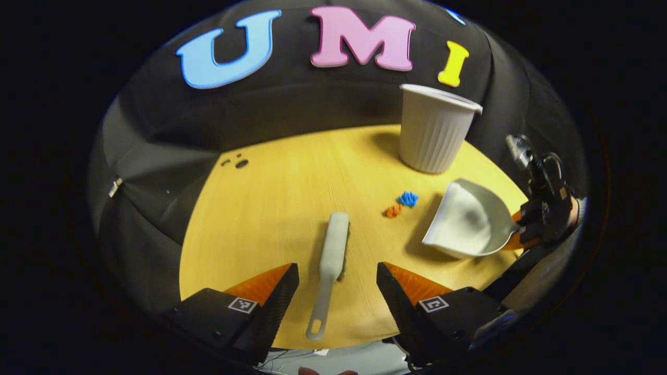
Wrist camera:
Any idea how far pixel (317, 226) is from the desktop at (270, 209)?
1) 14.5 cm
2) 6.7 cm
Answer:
1
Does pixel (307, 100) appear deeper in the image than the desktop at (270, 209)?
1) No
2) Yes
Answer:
2
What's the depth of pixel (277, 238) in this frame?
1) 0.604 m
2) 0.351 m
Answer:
2
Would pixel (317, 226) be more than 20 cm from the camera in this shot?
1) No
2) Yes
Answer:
2
